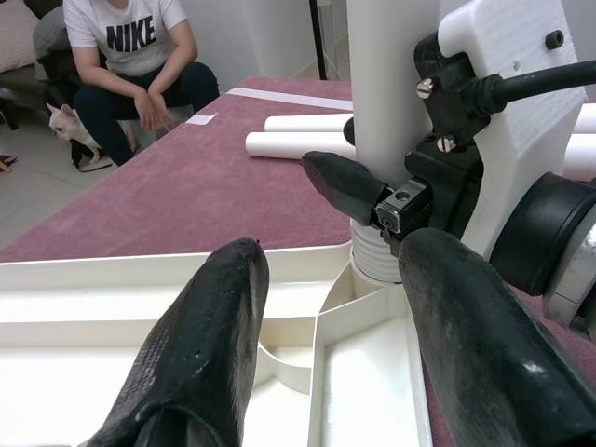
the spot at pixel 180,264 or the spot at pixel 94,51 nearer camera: the spot at pixel 180,264
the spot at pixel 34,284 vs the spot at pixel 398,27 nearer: the spot at pixel 398,27
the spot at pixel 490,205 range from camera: 13.5 cm
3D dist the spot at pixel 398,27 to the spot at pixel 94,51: 147.8 cm
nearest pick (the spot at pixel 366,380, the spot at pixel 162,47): the spot at pixel 366,380
